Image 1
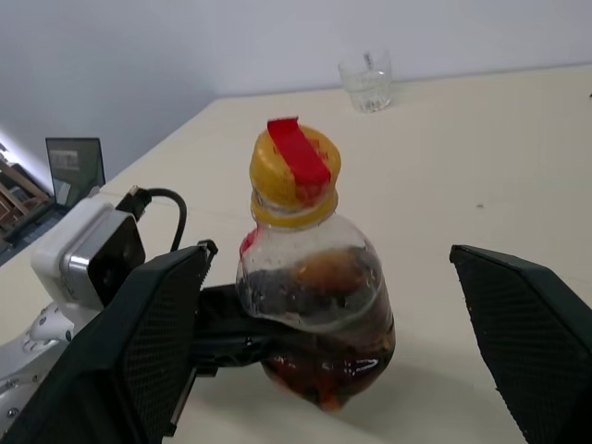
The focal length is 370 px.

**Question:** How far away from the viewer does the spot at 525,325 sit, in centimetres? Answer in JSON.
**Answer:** {"answer_cm": 7.3}

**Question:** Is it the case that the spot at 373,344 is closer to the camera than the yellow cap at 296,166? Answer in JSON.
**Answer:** {"answer": false}

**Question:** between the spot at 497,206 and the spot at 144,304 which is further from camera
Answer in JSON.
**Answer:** {"answer": "spot at 497,206"}

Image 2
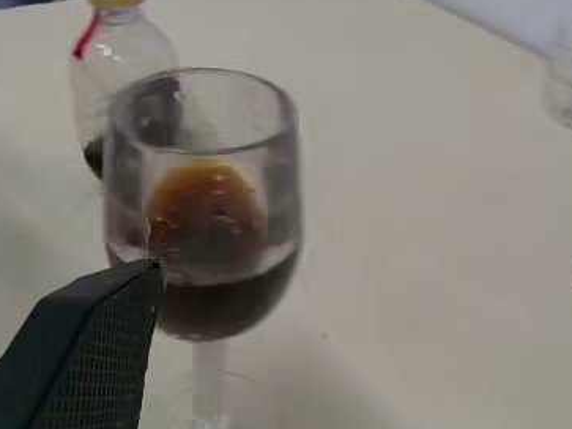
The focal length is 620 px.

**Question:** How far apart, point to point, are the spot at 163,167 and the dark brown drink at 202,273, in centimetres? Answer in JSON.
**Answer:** {"answer_cm": 3.7}

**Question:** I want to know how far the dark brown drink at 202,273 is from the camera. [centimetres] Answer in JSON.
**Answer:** {"answer_cm": 20.0}

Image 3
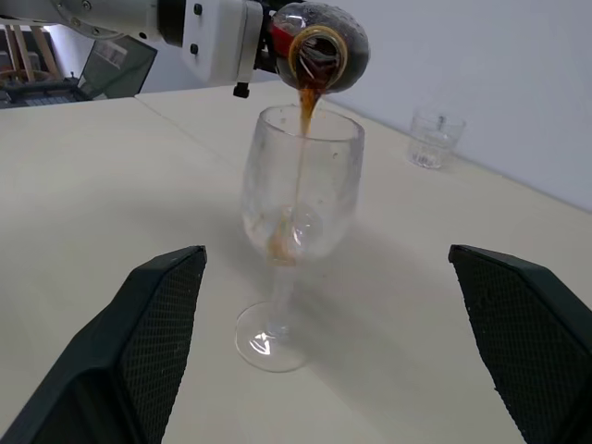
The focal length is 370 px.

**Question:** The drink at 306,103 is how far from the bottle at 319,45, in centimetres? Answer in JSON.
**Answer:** {"answer_cm": 3.3}

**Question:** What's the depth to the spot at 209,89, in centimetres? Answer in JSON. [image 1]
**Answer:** {"answer_cm": 90.1}

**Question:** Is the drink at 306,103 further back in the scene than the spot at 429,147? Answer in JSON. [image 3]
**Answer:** {"answer": false}

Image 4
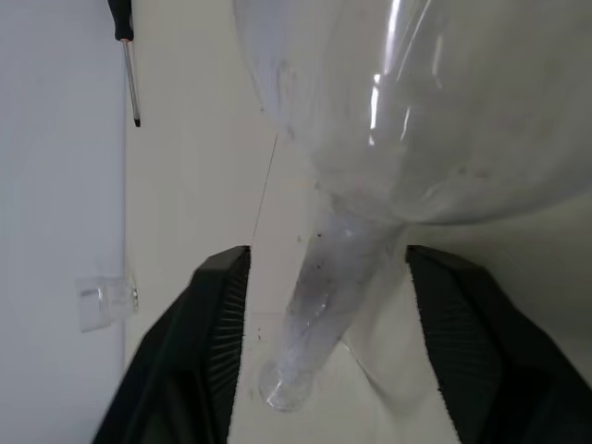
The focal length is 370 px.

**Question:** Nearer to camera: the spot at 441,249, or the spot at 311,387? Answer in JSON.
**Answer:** {"answer": "spot at 441,249"}

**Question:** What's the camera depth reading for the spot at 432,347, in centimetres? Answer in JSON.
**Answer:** {"answer_cm": 8.4}

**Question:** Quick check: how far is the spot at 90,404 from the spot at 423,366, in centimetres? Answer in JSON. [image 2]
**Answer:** {"answer_cm": 28.9}

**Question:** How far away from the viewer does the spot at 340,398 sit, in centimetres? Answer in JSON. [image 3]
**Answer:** {"answer_cm": 25.4}

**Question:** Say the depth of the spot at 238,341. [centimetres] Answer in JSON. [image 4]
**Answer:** {"answer_cm": 7.8}

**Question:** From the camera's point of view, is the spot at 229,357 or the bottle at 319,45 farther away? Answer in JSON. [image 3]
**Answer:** {"answer": "spot at 229,357"}

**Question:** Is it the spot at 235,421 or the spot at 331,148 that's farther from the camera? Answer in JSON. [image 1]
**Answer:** {"answer": "spot at 235,421"}

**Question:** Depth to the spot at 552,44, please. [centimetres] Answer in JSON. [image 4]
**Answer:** {"answer_cm": 8.1}

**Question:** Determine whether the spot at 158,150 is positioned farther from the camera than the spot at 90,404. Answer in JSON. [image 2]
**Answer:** {"answer": true}

